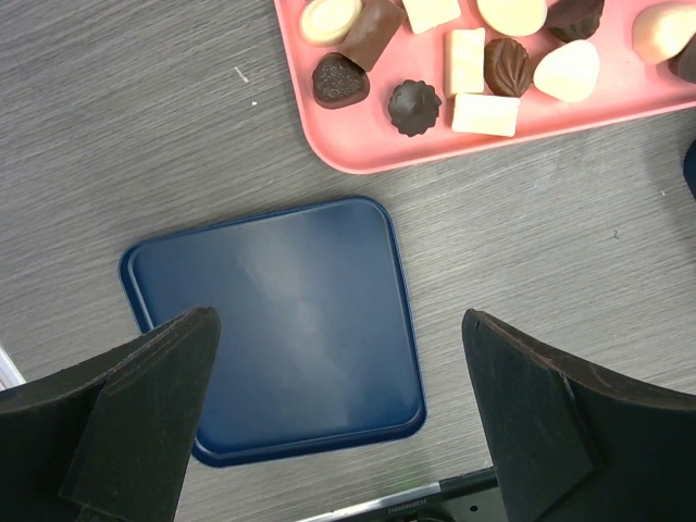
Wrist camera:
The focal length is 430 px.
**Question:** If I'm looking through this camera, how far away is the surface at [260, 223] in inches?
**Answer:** 11.1

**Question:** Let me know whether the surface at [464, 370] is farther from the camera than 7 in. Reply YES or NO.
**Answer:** YES

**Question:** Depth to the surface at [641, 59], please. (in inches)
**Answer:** 9.6

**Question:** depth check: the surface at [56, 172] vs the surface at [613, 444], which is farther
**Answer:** surface at [56, 172]

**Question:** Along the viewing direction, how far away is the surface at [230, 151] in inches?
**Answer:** 10.5

